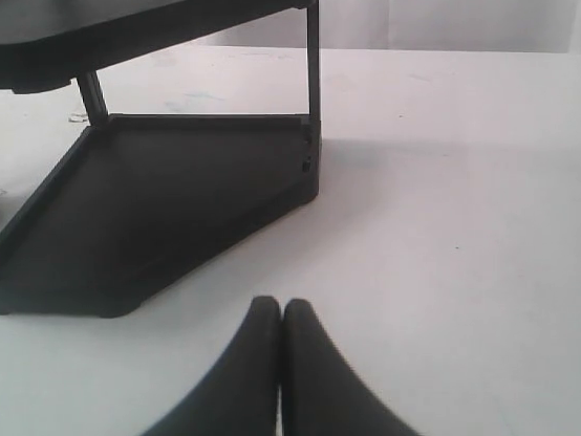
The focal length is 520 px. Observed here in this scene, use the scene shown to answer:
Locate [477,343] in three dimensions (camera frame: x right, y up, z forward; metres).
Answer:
(0.103, -0.069, 0.290)

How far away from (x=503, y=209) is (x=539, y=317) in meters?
0.104

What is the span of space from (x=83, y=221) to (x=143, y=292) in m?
0.100

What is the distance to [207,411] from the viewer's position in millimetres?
73

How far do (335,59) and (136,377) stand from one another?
1.641 feet

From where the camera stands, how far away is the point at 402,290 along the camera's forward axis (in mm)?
324

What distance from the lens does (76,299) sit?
32.4 centimetres

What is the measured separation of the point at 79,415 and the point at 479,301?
0.761ft

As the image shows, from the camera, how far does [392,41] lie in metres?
0.668

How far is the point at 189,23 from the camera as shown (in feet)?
0.954

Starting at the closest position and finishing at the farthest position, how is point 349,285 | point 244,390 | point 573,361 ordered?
point 244,390
point 573,361
point 349,285

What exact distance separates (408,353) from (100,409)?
166 millimetres

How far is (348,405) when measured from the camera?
76 millimetres

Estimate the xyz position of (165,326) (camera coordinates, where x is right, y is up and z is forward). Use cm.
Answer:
(-7.6, -6.6, 31.5)

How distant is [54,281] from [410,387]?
0.758 ft

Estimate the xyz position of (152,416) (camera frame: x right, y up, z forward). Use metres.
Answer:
(-0.070, -0.100, 0.266)

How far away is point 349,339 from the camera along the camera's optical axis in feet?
0.976

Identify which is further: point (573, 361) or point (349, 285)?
point (349, 285)

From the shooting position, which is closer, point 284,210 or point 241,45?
point 284,210

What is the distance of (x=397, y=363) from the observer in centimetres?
28.3

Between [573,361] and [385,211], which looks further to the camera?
[385,211]

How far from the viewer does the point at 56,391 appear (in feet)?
0.930

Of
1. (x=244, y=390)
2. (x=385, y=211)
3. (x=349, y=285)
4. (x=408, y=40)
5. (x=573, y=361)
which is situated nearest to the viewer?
(x=244, y=390)
